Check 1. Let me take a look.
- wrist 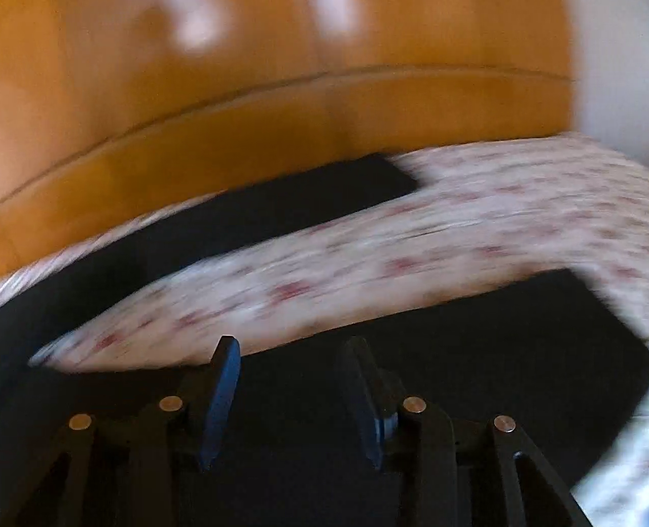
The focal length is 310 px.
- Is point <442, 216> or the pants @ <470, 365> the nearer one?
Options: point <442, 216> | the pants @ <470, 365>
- the pants @ <470, 365>
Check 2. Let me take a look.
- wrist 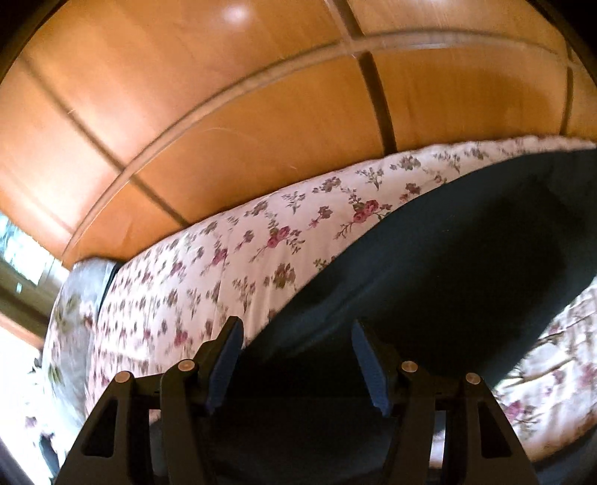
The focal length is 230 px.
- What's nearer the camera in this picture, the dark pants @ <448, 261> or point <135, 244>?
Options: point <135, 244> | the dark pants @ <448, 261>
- the dark pants @ <448, 261>
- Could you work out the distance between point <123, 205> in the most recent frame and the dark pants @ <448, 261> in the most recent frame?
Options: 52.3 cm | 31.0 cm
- 52.3 cm
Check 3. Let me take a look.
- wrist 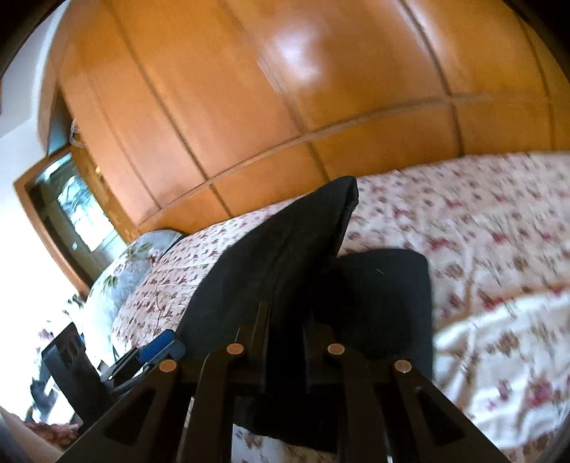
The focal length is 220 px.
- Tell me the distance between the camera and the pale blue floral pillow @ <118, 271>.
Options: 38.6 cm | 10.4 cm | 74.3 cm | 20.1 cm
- 74.3 cm
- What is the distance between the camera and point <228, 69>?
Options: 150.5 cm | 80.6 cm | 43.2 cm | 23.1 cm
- 43.2 cm
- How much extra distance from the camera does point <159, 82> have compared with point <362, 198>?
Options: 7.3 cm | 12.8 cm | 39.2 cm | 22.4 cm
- 7.3 cm
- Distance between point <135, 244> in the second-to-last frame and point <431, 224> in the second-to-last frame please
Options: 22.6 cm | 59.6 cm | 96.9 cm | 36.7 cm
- 59.6 cm
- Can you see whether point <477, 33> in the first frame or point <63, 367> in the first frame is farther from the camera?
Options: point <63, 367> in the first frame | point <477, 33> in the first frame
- point <477, 33> in the first frame
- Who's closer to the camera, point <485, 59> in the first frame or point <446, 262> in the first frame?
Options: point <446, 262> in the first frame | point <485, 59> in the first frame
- point <446, 262> in the first frame
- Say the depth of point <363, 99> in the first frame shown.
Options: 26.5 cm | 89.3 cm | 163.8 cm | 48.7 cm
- 48.7 cm
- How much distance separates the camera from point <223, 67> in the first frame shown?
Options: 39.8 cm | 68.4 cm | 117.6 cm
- 39.8 cm
